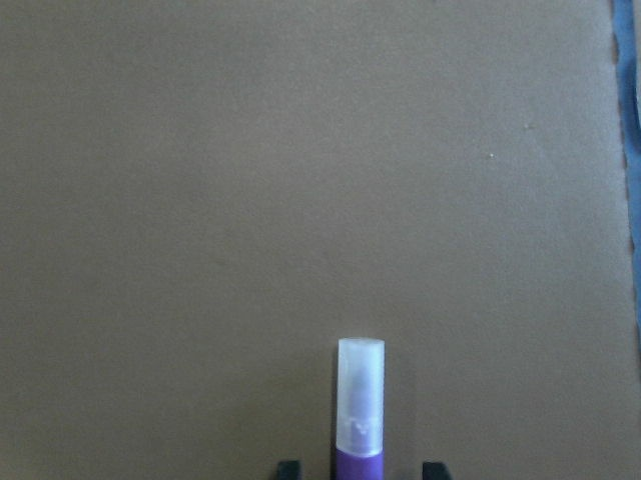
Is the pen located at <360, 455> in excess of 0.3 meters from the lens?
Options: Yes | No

No

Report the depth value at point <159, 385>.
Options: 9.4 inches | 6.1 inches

6.1 inches

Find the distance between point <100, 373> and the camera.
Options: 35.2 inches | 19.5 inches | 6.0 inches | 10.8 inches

6.0 inches

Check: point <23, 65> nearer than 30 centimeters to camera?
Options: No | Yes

Yes

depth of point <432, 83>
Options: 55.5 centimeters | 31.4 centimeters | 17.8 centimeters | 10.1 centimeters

17.8 centimeters

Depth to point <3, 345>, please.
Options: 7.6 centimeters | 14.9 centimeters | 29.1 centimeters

14.9 centimeters

